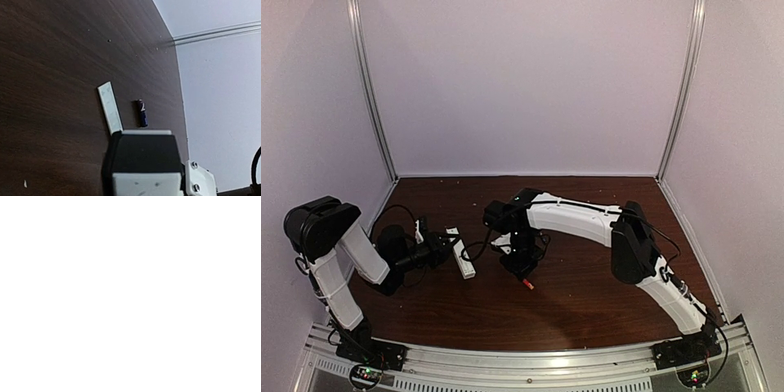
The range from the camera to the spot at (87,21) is 9.4 inches.
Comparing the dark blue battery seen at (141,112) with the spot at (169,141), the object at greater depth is the dark blue battery seen at (141,112).
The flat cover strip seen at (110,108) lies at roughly 10.3 inches from the camera.
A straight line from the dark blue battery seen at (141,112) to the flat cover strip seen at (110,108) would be 3.9 inches long.
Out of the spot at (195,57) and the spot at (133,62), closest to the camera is the spot at (133,62).
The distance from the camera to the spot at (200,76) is 34.9 inches.
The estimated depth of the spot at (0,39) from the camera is 5.1 inches.
